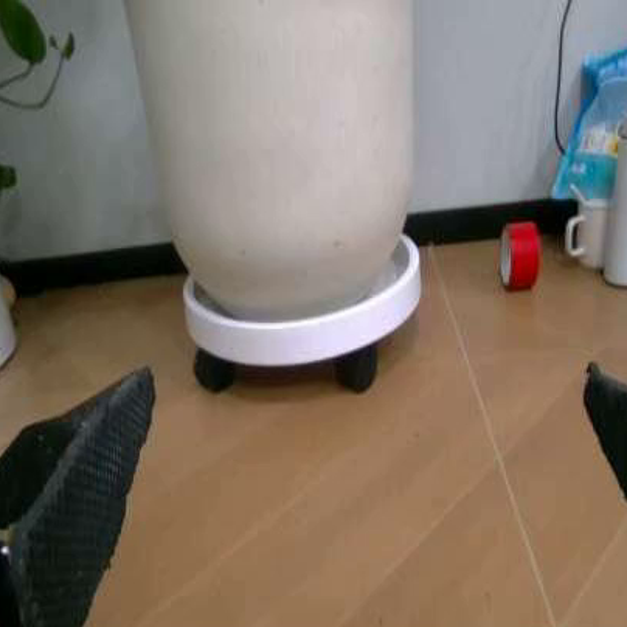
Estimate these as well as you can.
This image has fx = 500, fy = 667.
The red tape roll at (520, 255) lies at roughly 35.5 in from the camera.
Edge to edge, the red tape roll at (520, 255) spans 2.7 in.
